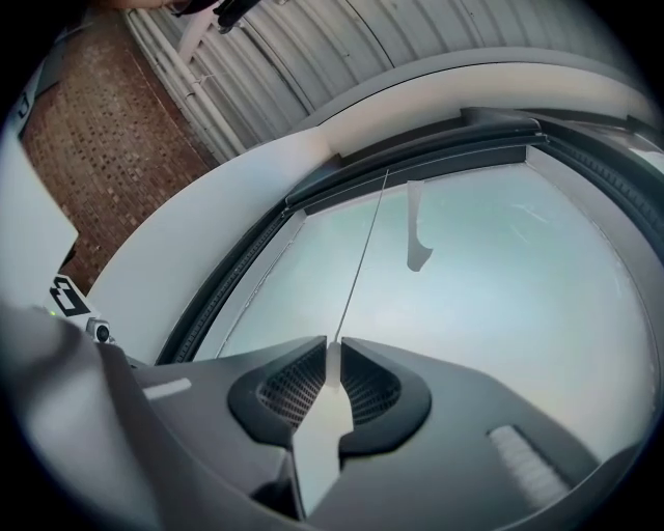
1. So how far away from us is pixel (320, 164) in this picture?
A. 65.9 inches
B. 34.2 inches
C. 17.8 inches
B
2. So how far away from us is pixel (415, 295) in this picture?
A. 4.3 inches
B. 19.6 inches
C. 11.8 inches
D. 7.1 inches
D
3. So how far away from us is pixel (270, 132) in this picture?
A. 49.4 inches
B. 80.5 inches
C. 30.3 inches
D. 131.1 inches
A
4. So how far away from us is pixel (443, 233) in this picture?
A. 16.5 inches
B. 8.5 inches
B
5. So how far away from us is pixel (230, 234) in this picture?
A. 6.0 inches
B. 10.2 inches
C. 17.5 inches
C
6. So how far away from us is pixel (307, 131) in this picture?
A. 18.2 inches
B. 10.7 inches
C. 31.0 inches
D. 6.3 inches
C
